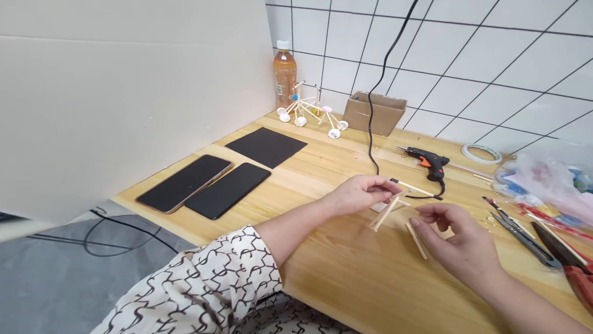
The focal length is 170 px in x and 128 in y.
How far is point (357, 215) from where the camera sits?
287mm

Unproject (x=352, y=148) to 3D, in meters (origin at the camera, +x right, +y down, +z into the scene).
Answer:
(0.148, -0.064, 0.436)

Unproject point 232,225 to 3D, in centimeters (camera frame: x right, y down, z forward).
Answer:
(-10.5, 12.9, 28.5)

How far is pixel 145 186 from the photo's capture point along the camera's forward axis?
0.345m

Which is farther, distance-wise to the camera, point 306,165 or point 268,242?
point 306,165

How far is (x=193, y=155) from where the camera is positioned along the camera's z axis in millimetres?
416

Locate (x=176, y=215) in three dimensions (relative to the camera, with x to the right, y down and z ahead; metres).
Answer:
(-0.200, 0.109, 0.302)

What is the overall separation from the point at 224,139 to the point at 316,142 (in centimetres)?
23.9

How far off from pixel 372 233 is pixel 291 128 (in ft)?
1.325

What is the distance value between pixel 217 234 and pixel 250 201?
0.274ft

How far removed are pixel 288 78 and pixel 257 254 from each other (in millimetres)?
525

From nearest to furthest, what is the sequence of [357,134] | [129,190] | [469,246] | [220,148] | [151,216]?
[469,246] < [151,216] < [129,190] < [220,148] < [357,134]

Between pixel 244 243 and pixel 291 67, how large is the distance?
524mm

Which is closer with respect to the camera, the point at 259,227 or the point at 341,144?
the point at 259,227

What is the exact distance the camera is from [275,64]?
1.524 ft

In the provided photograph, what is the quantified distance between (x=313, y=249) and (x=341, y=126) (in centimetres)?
41.6

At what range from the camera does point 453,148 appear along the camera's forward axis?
1.428ft

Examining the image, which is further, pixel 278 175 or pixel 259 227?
pixel 278 175

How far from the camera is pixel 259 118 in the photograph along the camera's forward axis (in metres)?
0.540

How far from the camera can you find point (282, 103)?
0.548 m

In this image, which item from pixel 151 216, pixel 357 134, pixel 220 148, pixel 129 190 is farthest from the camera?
pixel 357 134

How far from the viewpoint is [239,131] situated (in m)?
0.500

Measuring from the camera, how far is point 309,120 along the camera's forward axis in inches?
21.66
